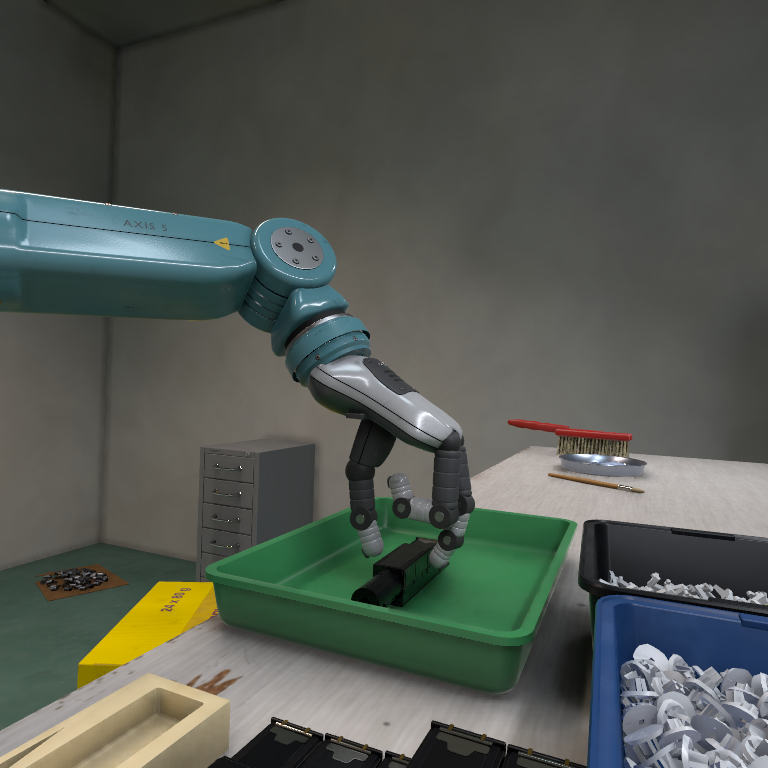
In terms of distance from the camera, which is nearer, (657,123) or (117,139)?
(657,123)

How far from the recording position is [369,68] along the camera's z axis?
2351 millimetres

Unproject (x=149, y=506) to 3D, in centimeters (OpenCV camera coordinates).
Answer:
(-118.0, 61.6, 282.1)

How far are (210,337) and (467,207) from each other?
134.0cm

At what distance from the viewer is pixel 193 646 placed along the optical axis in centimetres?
31.6

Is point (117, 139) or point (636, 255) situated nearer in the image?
point (636, 255)

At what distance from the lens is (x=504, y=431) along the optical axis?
210.3cm

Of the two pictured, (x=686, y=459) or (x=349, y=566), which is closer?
(x=349, y=566)

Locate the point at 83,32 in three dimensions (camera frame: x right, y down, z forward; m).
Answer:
(-1.487, -1.739, 2.773)

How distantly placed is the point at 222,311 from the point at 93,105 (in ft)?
10.141

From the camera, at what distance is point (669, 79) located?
189.2 cm

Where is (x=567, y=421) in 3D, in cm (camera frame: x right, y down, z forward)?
(65.9, 13.5, 201.2)

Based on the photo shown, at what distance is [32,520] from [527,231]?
8.335 ft

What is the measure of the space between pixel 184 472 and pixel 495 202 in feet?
6.195

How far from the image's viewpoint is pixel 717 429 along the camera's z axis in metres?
1.823

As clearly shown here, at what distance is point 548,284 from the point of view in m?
2.045

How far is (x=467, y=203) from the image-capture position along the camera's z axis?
217.2 centimetres

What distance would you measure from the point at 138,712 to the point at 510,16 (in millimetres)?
2488

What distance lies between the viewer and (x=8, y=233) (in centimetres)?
31.3

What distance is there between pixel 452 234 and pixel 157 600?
1611 mm

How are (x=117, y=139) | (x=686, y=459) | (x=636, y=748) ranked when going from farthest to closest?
(x=117, y=139), (x=686, y=459), (x=636, y=748)

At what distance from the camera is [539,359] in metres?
2.055

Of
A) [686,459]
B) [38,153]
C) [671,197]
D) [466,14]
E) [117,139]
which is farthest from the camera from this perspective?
[117,139]
